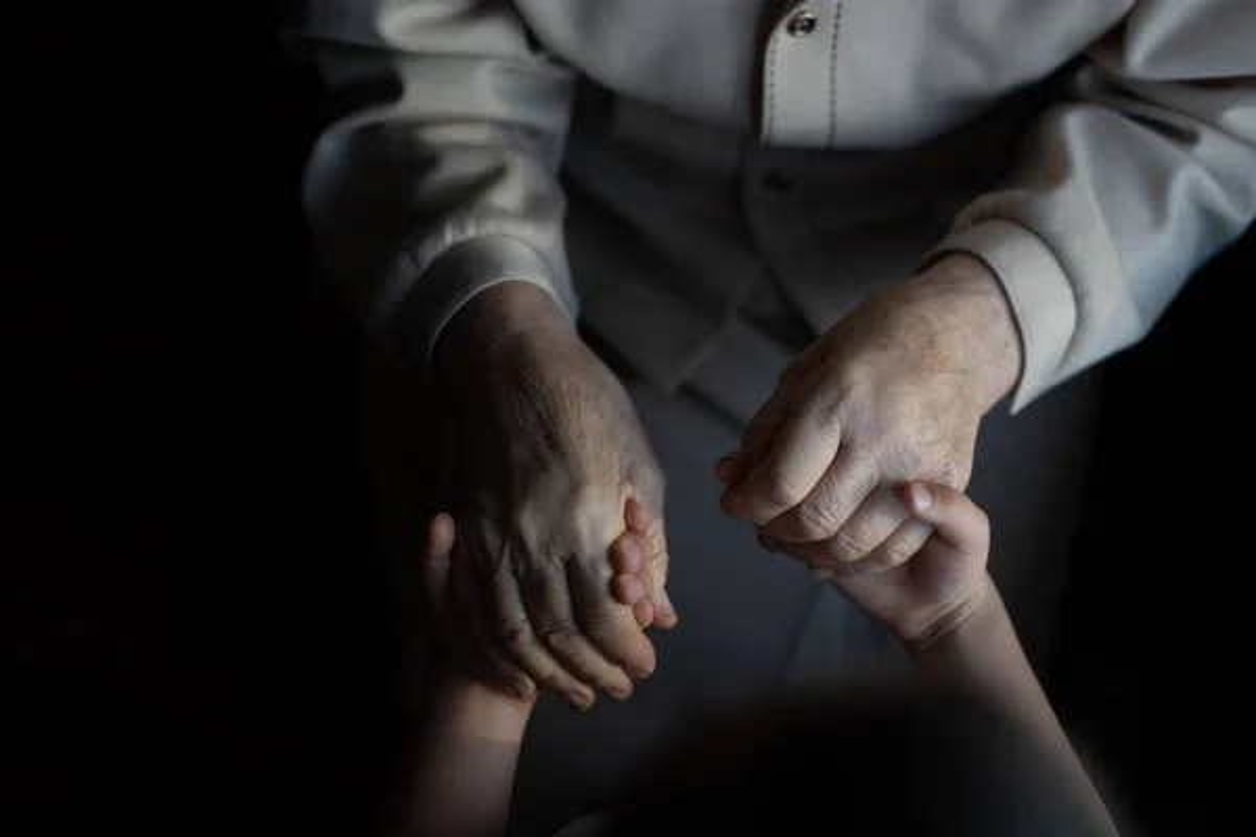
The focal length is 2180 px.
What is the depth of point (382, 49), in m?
1.026
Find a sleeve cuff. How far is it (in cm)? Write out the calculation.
Location: (1024, 296)
Opposite edges: (993, 218), (1056, 379)
Span in the image = sqrt((1056 - 993)^2 + (379 - 218)^2) = 173 px
Physical span ≈ 7.5 cm
Distance from the camera = focal length * physical span / span in the image = 2180 * 7.5 / 173 = 94.5 cm
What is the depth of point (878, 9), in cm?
95.9
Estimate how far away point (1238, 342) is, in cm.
106.9
